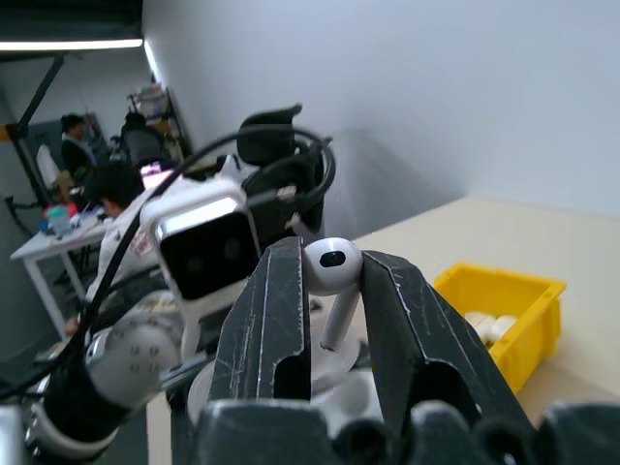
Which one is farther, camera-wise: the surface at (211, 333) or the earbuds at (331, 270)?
the surface at (211, 333)
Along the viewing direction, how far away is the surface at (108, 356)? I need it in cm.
around 25.5 cm
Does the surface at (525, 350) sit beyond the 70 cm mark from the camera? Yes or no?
no
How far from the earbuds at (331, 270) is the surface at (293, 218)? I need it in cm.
around 10.9 cm
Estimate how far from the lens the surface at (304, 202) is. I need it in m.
around 0.204 m
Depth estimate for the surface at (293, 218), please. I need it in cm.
around 20.3 cm
